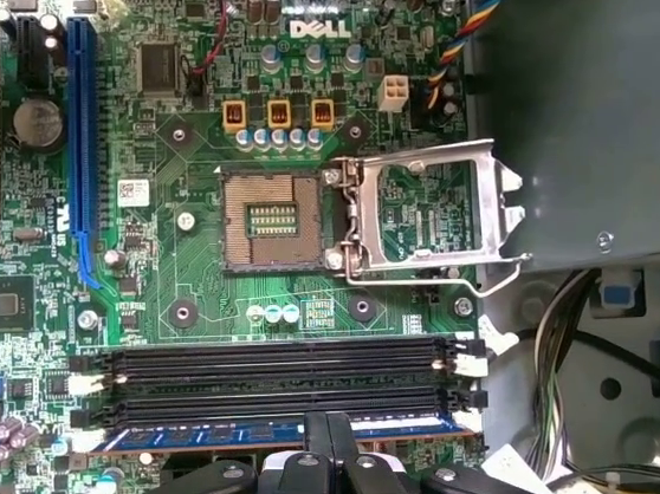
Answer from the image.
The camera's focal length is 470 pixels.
The translation of the green motherboard at 185,266 that puts it where the ram at 209,434 is, in camera coordinates, is 0.013 m to the right, 0.065 m down and 0.017 m back.
From the ram at 209,434, the spot where the processor socket at 273,221 is lies, in the camera's frame, 0.024 m to the right, 0.084 m up and 0.019 m forward.
